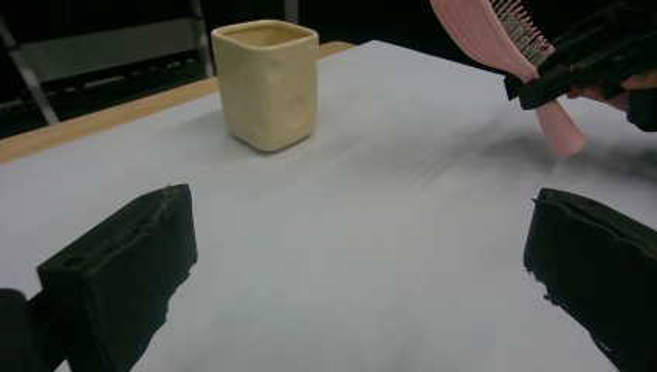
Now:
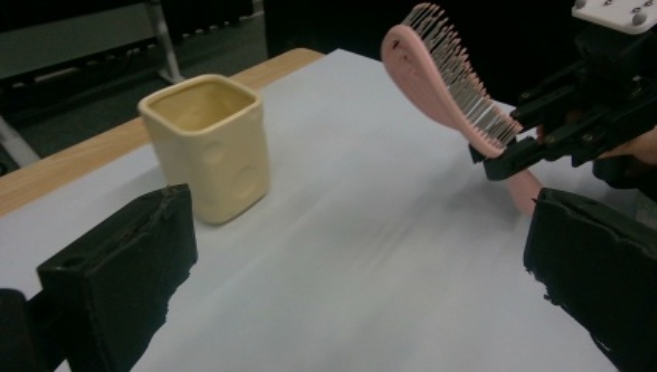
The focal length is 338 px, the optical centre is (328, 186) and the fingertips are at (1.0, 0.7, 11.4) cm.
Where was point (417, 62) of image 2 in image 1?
out of view
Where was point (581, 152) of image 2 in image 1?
[611, 74]
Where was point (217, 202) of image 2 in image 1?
[271, 124]
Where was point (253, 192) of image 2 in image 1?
[302, 127]
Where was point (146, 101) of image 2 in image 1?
[219, 31]
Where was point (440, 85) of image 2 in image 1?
[487, 3]
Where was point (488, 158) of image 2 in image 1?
[524, 84]
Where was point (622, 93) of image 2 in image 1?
[649, 19]
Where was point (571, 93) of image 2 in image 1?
[601, 31]
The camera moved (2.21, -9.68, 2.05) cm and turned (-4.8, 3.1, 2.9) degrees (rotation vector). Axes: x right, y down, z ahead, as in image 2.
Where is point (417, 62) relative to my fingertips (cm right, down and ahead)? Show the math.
In image 1: out of view, so can't triangulate
Estimated depth ≈ 20.0 cm
Right of the camera = (x - centre x) · depth / focal length = (417 - 328) · 20.0 / 338 = 5.3 cm
Down from the camera = (y - centre y) · depth / focal length = (62 - 186) · 20.0 / 338 = -7.3 cm
From the fingertips = (right, down, depth) - fingertips = (5.3, -7.3, 20.0) - (1.0, 0.7, 11.4) = (4.3, -8.0, 8.6) cm
Would closing now pinch that exact spot? no
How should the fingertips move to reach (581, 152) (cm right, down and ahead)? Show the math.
In image 1: (611, 74)
Lens distortion: small
Without the rotation = (611, 74) rotated by (4.8, -3.1, -2.9) degrees = (583, 33)
Shift in y = 33 - 152 = -119 px
Pixels from centre = 33 - 186 = -153 px
Depth = (focal length · move down - pixels from centre · move ahead) / shift = (338 · (-9.68) - (-153) · 2.05) / (-119) = (-3271.84 - (-313.65)) / (-119) = -2958.19 / (-119) = 24.9 cm
Right of the camera ≈ 18.9 cm
Down from the camera ≈ -2.5 cm
From the fingertips = (right, down, depth) - fingertips = (18.9, -2.5, 24.9) - (1.0, 0.7, 11.4) = (17.9, -3.2, 13.5) cm
Would closing now pinch that exact spot? no
